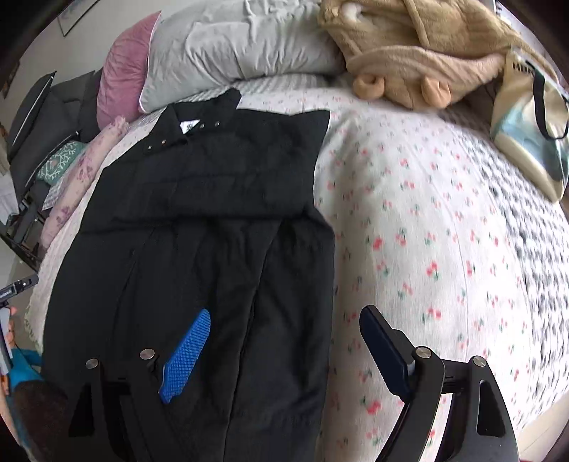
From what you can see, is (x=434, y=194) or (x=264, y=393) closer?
(x=264, y=393)

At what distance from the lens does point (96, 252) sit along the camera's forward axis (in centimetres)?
29.9

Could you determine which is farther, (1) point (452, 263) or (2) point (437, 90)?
(2) point (437, 90)

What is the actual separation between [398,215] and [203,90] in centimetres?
78.8

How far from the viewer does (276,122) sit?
33.2 cm

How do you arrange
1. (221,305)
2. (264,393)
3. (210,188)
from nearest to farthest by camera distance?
(264,393), (221,305), (210,188)

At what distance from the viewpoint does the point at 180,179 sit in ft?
1.017

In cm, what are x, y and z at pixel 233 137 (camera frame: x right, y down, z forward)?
(-9.2, -19.3, 34.1)

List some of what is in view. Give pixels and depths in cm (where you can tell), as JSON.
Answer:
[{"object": "pale bag", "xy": [526, 117]}, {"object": "bed", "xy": [426, 220], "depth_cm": 19.2}, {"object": "pink cushion", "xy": [122, 67]}, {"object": "tan fleece blanket", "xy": [426, 49]}, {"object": "grey pillow", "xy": [227, 46]}]

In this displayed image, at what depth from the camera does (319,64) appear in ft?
1.616

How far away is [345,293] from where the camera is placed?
19.6 centimetres

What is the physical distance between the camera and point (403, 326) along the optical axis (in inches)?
5.98

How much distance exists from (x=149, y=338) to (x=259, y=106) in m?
0.474

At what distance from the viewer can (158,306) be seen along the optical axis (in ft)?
0.705

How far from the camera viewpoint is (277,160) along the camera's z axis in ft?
0.939

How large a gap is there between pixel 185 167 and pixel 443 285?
39.2 cm

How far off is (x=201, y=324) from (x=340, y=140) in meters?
0.337

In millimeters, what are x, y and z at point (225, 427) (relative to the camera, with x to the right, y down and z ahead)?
(-50, 148, 131)
